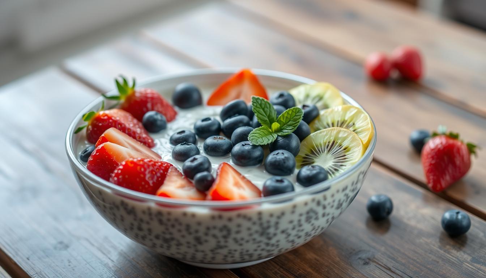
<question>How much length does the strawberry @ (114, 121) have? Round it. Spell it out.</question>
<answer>Four centimetres.</answer>
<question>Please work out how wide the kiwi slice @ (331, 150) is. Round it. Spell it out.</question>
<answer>Three centimetres.</answer>
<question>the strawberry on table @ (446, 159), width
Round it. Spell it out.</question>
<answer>Three centimetres.</answer>
